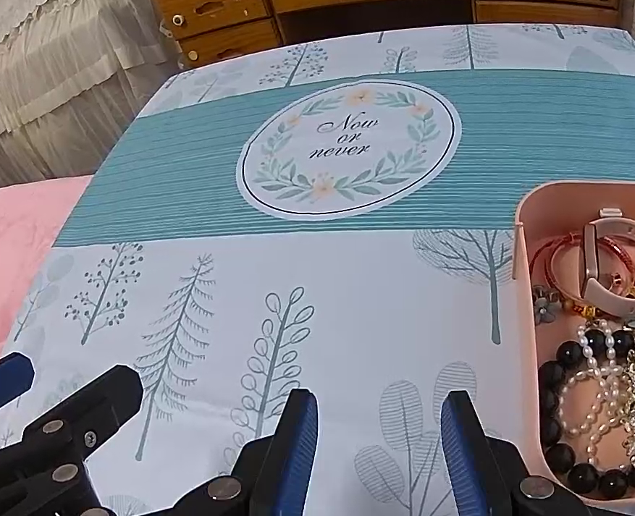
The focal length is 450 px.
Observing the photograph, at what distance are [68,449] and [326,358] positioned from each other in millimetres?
173

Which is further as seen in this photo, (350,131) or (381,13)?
(381,13)

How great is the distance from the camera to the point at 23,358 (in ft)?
0.566

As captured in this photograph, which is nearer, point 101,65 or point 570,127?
point 570,127

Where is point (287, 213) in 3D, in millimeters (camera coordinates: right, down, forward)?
(-24, -35, 345)

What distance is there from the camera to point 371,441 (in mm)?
215

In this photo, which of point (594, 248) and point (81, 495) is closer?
point (81, 495)

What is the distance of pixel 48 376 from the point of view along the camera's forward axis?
0.320 m

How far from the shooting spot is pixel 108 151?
1.453 metres

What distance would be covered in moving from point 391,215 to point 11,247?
822mm

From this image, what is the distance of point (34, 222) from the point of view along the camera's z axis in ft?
2.550

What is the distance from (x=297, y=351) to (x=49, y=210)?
2.495 feet

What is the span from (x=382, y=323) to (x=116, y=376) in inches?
6.34

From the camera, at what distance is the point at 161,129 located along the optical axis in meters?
0.524

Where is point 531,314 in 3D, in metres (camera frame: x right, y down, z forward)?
(0.096, 0.025, 0.182)

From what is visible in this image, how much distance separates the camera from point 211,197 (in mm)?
391

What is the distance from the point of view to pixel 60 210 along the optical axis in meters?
0.758

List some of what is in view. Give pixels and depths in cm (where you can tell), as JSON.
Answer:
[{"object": "black bead bracelet", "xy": [564, 415]}, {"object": "pale watch", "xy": [625, 267], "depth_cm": 22.4}, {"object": "table", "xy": [358, 307], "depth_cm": 27.0}]
